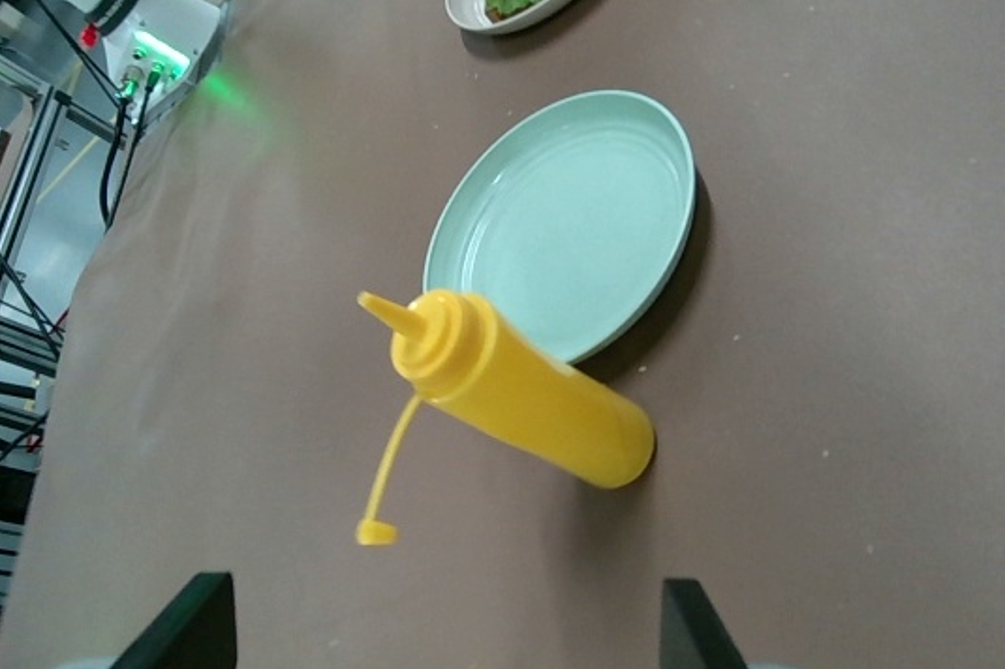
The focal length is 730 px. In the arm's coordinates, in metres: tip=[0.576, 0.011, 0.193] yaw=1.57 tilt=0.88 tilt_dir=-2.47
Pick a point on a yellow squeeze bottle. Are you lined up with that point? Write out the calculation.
Yellow squeeze bottle: at (470, 367)
Where the gripper would land if it went straight down: (761, 658)
Offset right in the picture: about -0.041 m
Offset up in the picture: about 0.093 m
Picture right, in the arm's axes = (cos(yaw), sin(yaw)) = (cos(1.57), sin(1.57)) = (0.001, 1.000)
Picture up, in the arm's axes = (-sin(yaw), cos(yaw)) = (-1.000, 0.001)
Move = offset right * picture right + offset up * picture up = -0.041 * (0.001, 1.000) + 0.093 * (-1.000, 0.001) = (-0.093, -0.041) m
Target = tip + move = (0.576, 0.011) + (-0.093, -0.041) = (0.483, -0.030) m
Distance to move = sqrt((-0.093)^2 + (-0.041)^2) = 0.102 m
Lined up (within 0.02 m)? 0.102 >= 0.02, so no
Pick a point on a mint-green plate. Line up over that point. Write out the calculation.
Mint-green plate: at (566, 222)
Where the gripper would land if it went straight down: (761, 658)
Offset right in the picture: about -0.073 m
Offset up in the picture: about 0.262 m
Picture right, in the arm's axes = (cos(yaw), sin(yaw)) = (cos(1.57), sin(1.57)) = (0.001, 1.000)
Picture up, in the arm's axes = (-sin(yaw), cos(yaw)) = (-1.000, 0.001)
Move = offset right * picture right + offset up * picture up = -0.073 * (0.001, 1.000) + 0.262 * (-1.000, 0.001) = (-0.262, -0.073) m
Target = tip + move = (0.576, 0.011) + (-0.262, -0.073) = (0.314, -0.062) m
Distance to move = sqrt((-0.262)^2 + (-0.073)^2) = 0.272 m
Lined up to begin with (within 0.02 m)? 0.272 >= 0.02, so no
